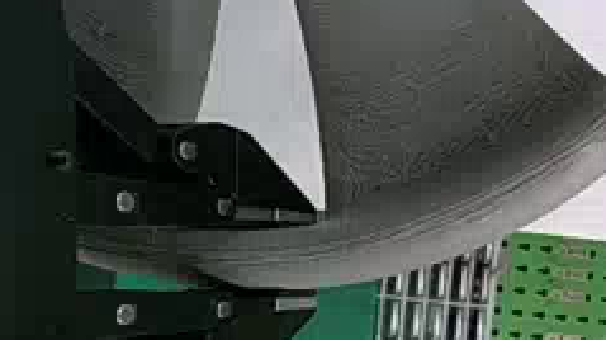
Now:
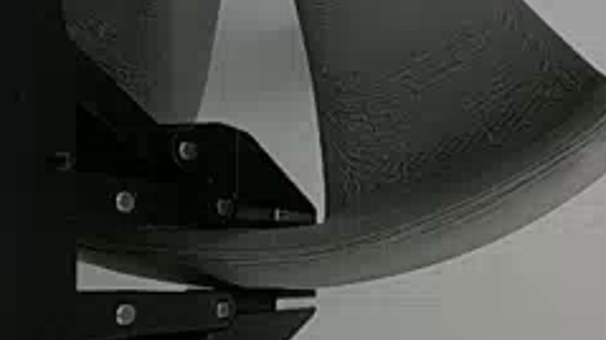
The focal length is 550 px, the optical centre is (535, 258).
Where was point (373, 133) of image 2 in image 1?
moved
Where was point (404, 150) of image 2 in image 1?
moved
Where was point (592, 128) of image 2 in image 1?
moved
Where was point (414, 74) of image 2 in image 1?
moved
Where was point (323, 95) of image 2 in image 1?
on the gripper
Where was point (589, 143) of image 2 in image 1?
moved
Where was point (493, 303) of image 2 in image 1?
hidden
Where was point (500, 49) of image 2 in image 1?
moved
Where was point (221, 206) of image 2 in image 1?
on the gripper
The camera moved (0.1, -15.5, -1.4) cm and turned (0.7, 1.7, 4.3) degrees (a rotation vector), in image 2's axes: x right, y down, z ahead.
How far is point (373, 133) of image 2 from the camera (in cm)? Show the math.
Match in image 1: it moved, so can't triangulate
Depth by eye ≈ 14.5 cm
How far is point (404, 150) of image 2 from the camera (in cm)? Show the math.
Match in image 1: it moved, so can't triangulate
Depth by eye ≈ 14.4 cm
